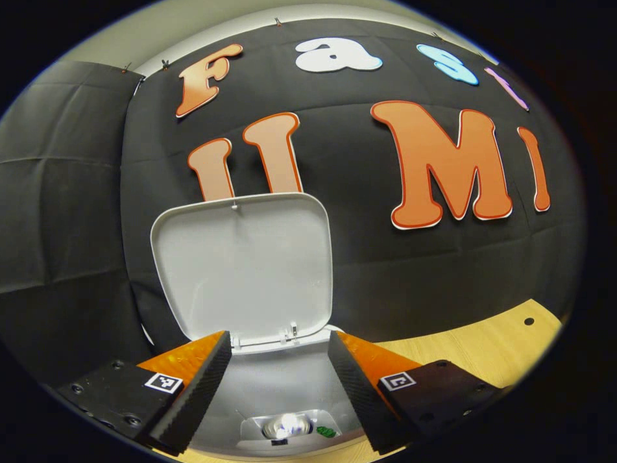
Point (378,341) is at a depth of 52.9 cm.
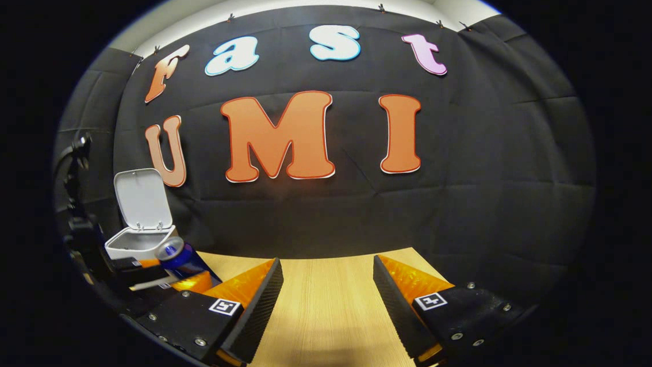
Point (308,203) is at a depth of 56.1 cm.
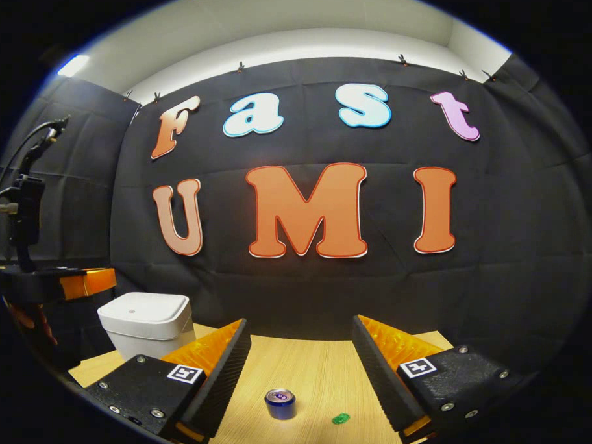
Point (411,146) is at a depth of 52.6 cm.
